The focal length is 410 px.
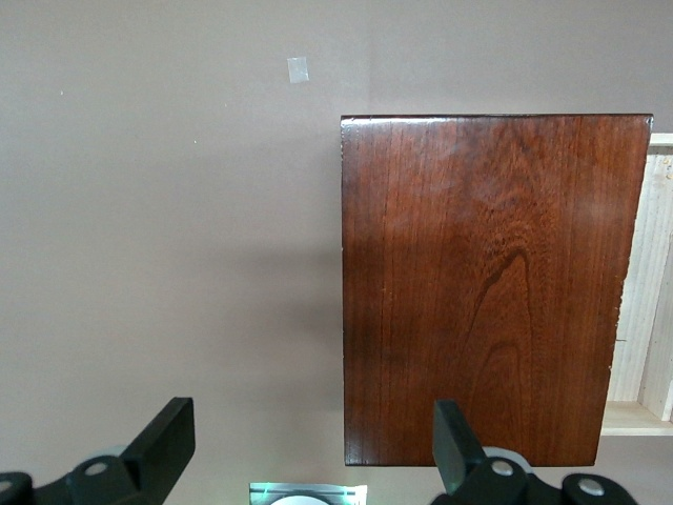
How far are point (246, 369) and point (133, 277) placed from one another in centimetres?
21.8

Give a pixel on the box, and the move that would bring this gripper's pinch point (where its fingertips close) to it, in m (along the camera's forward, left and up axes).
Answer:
[489,285], offset (0.204, -0.146, 0.036)

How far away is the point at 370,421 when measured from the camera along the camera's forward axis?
40.6 cm

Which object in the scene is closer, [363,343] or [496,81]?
[363,343]

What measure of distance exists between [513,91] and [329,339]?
42.4 cm

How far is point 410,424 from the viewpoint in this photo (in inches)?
15.95

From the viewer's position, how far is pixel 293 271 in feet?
1.932

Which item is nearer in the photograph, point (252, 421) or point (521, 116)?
point (521, 116)

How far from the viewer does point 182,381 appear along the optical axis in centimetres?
63.6

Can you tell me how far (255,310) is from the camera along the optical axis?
60.5 cm

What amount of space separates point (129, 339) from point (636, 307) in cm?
68.6

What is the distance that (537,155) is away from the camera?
13.40 inches

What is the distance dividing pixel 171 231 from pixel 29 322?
0.900 feet

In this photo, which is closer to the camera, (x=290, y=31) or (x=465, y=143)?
(x=465, y=143)

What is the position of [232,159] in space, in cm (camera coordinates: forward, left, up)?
(55.3, 14.5, 13.3)

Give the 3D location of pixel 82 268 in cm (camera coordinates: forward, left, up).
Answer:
(59.5, 37.9, -1.7)

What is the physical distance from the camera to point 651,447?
64.7 centimetres

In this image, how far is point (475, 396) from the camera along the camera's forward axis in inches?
15.59
